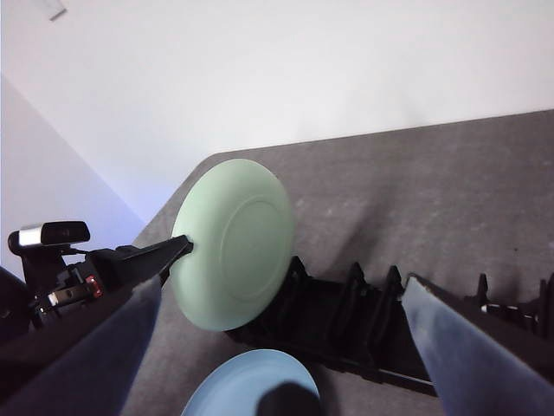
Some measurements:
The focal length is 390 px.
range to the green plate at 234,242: 42.0 cm.
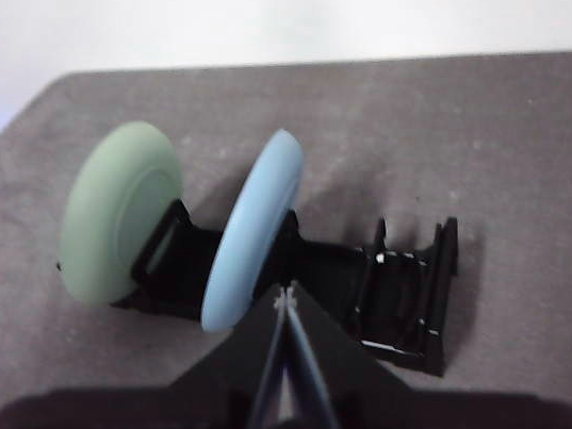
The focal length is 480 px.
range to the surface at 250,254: 37.6 cm.
